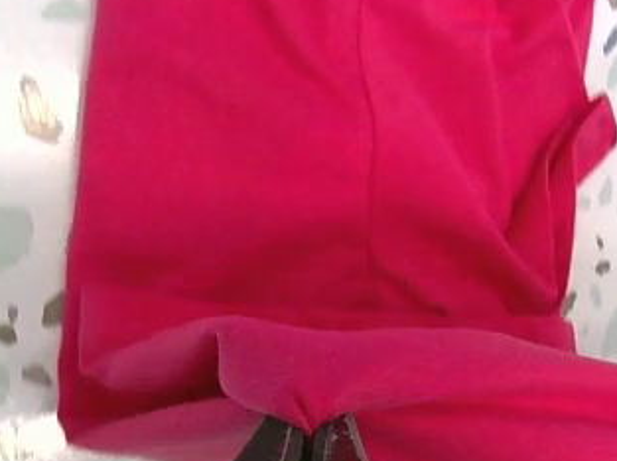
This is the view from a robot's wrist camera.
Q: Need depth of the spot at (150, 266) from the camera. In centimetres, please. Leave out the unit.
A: 26.1
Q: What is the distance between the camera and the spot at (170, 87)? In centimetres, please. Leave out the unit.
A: 26.4
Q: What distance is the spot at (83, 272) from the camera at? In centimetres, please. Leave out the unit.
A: 25.3
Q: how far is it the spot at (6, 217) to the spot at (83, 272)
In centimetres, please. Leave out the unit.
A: 2.9
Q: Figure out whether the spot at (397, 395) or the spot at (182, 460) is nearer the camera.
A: spot at (397, 395)
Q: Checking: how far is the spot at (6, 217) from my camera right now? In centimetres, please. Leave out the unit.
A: 24.5
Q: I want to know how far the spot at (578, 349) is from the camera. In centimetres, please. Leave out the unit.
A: 35.9
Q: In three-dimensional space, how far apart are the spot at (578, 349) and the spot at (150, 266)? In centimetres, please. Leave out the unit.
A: 21.2
